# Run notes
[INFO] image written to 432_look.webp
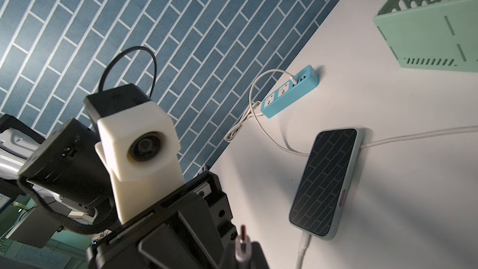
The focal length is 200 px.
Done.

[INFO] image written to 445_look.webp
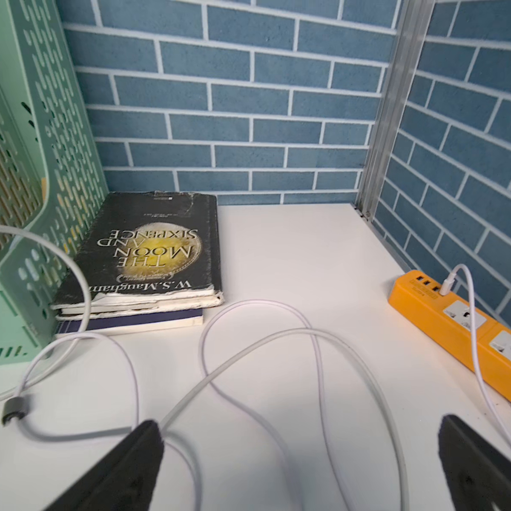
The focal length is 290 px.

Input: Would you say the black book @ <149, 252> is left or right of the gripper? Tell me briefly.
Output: Easy: left.
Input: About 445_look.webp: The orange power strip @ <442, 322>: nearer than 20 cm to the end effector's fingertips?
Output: no
